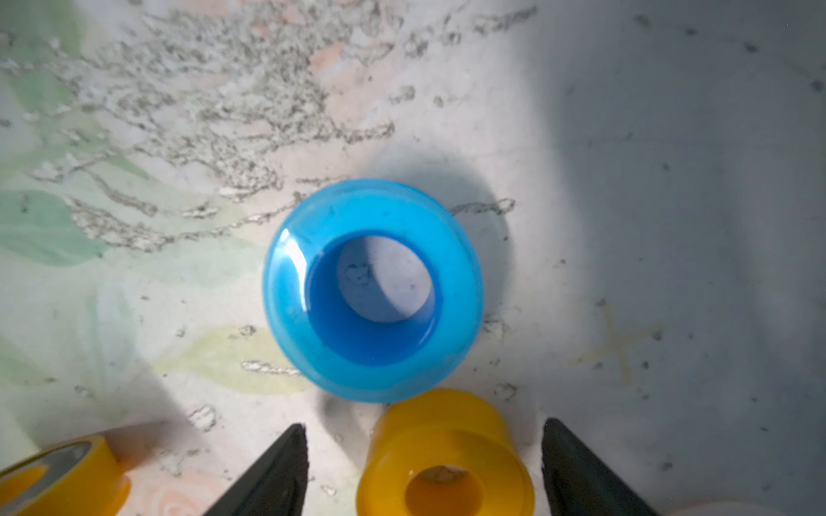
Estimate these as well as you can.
[request] Is the list [the sealing tape spool at column 90, row 489, the blue spool at column 368, row 360] already sorted by image x from largest to smallest, with x growing rightward? Answer in JSON.
[reply] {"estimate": "no"}
[request] Would someone who claims the sealing tape spool at column 90, row 489 lies left of the image centre be mistaken? Answer in JSON.
[reply] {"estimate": "no"}
